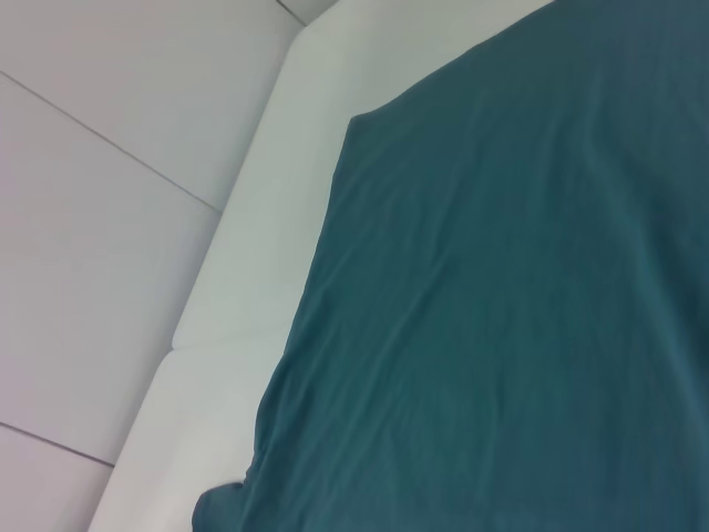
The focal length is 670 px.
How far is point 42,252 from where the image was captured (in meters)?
0.849

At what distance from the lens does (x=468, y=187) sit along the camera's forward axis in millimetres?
568

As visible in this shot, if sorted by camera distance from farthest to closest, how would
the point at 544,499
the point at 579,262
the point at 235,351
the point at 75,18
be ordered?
the point at 75,18
the point at 235,351
the point at 579,262
the point at 544,499

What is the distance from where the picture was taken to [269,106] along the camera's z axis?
1.094 meters

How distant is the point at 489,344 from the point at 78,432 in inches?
23.46

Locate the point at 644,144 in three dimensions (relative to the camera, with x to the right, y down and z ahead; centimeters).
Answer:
(18.6, -8.2, 44.5)

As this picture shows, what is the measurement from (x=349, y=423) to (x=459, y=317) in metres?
0.123

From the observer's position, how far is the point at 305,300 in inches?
26.57

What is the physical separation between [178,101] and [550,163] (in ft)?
2.203

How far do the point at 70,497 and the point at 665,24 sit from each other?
0.798 meters

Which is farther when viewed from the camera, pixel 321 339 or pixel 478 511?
pixel 321 339

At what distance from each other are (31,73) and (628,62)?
733 millimetres

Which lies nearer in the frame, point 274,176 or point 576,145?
point 576,145

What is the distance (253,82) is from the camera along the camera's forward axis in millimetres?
1098

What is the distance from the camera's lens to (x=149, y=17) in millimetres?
988

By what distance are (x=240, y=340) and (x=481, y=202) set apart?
1.111 ft

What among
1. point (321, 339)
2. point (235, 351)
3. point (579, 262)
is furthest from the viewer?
point (235, 351)

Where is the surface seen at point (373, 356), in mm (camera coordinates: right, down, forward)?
(10, 72, 548)

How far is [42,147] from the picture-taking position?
2.856 feet

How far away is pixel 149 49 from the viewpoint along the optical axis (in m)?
0.983

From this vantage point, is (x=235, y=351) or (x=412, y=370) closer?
(x=412, y=370)

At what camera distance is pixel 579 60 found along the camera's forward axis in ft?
1.776

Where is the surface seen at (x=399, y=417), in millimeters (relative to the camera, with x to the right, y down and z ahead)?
(28, 108, 489)
